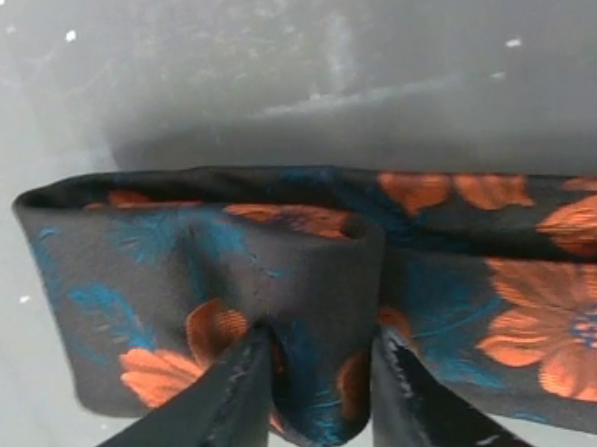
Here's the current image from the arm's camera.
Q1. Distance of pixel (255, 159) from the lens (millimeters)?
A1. Roughly 159 mm from the viewpoint.

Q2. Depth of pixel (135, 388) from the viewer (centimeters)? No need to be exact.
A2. Maybe 17 cm.

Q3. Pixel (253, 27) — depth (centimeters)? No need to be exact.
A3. The depth is 14 cm.

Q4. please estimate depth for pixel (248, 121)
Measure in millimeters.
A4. It's about 155 mm away.

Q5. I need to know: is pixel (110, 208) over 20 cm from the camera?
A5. no

